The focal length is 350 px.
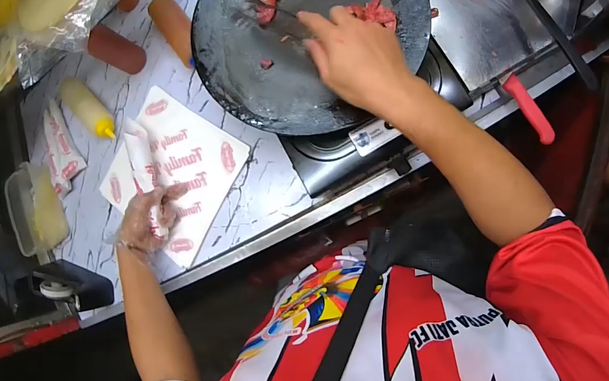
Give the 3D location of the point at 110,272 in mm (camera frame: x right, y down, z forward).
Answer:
(-414, 184, 644)

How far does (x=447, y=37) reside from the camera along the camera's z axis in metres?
0.48

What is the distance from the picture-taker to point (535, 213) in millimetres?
315

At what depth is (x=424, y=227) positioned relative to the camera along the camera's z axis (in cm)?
47.5

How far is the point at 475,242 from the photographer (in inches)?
17.99

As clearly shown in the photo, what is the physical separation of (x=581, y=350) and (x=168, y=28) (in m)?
0.75

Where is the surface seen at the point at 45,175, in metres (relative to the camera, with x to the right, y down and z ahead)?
(-0.636, -0.017, 0.673)

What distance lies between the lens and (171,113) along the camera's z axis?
0.60 m

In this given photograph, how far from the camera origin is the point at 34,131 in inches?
27.33

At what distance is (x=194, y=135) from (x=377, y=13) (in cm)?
37.4

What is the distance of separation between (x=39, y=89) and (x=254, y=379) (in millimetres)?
895

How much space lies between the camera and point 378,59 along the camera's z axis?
31.7 cm

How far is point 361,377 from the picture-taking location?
0.24 meters

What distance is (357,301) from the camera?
1.179 ft

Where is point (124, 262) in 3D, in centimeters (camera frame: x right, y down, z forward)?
(-30.5, 12.7, 52.3)
